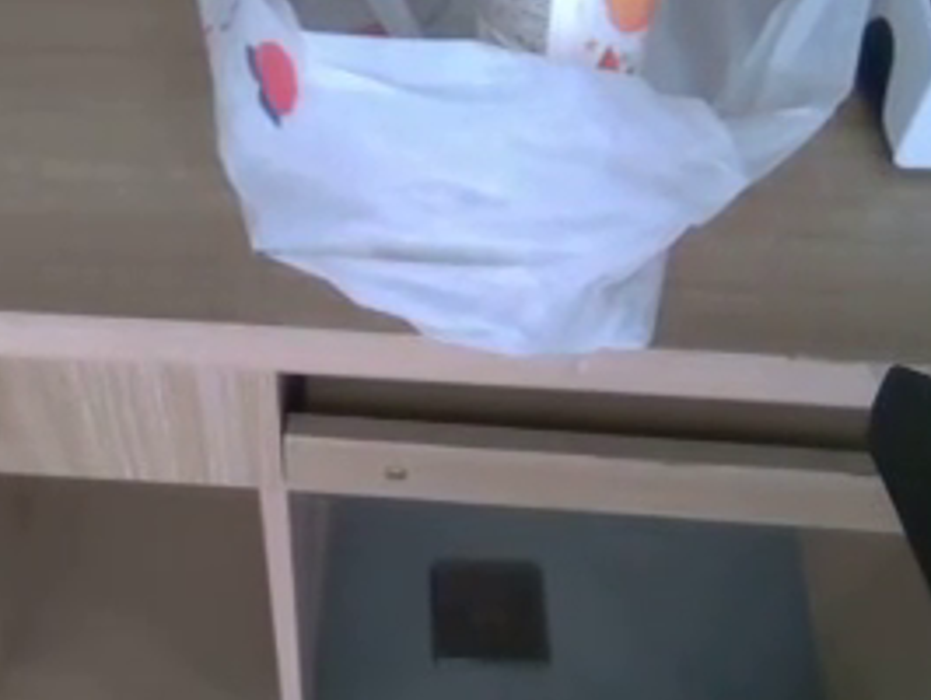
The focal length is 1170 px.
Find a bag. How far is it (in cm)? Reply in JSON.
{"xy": [477, 180], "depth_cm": 40.6}
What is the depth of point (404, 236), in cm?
42.3
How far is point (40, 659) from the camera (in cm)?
101.6
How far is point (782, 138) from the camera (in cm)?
46.2
